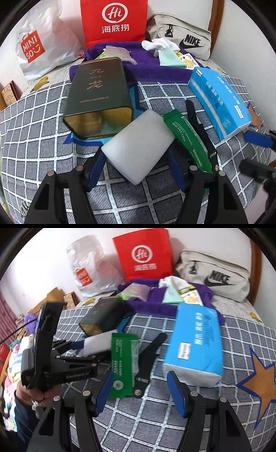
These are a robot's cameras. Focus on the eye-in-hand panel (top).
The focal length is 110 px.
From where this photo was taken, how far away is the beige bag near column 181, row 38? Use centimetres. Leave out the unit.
30
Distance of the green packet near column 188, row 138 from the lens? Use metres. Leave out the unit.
0.12
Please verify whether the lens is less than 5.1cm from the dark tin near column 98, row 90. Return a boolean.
False
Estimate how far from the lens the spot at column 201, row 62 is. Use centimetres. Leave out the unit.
34
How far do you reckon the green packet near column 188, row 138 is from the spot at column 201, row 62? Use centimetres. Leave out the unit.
41
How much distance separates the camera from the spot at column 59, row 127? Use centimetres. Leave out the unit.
15
